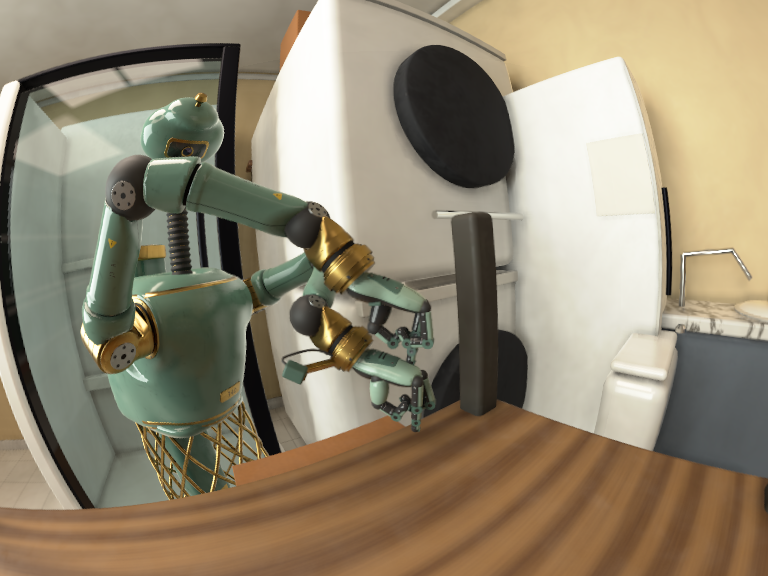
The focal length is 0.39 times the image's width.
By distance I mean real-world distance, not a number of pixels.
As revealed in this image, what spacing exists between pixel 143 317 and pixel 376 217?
57.2 centimetres

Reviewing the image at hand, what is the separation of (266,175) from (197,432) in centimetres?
126.9

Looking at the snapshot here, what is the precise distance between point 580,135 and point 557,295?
555 mm

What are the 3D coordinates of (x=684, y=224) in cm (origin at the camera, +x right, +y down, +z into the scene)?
(112.7, -23.8, 71.1)

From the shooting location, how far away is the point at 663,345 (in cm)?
56.3

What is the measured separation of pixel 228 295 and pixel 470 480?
0.48 meters

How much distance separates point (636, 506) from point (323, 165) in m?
0.89

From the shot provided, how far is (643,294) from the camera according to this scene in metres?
0.67

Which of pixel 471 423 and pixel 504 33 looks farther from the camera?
pixel 504 33

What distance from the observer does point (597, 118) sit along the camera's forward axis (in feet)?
2.21

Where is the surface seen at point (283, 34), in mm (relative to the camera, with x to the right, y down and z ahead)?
(-683, -1723, 1459)

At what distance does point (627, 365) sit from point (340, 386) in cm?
78.8

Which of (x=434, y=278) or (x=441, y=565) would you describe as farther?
(x=434, y=278)

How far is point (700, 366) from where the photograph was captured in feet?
1.82

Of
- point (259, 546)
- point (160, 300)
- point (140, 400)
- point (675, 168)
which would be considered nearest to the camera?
point (259, 546)

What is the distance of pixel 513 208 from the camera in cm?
103.9

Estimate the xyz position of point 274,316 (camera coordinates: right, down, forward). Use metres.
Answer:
(-0.616, 0.160, 1.617)

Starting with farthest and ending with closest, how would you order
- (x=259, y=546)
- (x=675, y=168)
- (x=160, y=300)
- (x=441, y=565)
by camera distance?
(x=675, y=168)
(x=160, y=300)
(x=259, y=546)
(x=441, y=565)

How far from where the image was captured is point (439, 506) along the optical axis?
0.858ft

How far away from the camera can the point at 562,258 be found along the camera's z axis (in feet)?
2.96

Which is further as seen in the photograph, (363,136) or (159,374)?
(363,136)

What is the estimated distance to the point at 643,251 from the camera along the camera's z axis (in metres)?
0.65

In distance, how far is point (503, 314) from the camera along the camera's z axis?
41.78 inches
